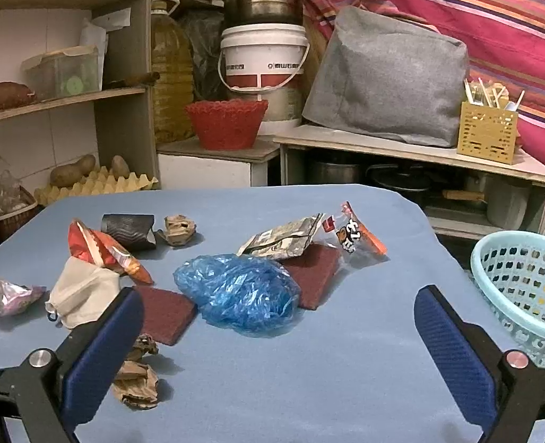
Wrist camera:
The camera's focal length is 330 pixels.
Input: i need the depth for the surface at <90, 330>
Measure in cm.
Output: 8.0
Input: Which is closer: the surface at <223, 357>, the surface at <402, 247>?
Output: surface at <223, 357>
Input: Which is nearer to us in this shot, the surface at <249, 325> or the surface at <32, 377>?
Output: surface at <32, 377>
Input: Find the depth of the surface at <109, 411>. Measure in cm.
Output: 20.6
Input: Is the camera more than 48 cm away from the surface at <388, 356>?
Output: No.
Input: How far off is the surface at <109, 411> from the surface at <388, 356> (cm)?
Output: 24.0
